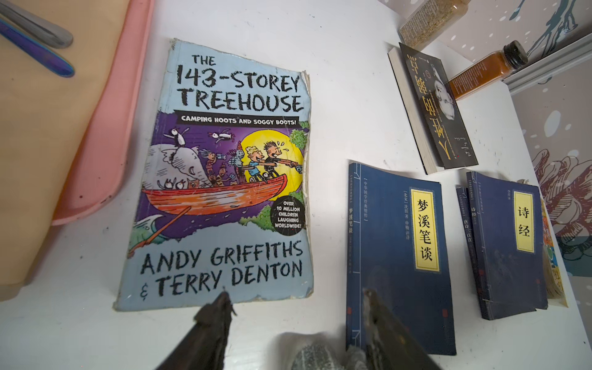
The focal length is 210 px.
Sideways adjustment for the worn light-blue Treehouse book at column 230, row 176 (centimetres)? Return JSON. Use signs: + is right. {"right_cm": -5.6}
Sideways adjustment for the dark blue book at column 397, row 249 (centimetres)? Return JSON. Count right as positive. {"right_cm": 12.4}
Still short of the worn light-blue Treehouse book at column 230, row 176 after the jaws advance 7 cm straight ahead? Return JSON. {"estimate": true}
What's the along-axis gap between the gripper tips and the dark blue book at column 397, row 249 (centimetres)? Return JSON. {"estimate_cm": 12.6}
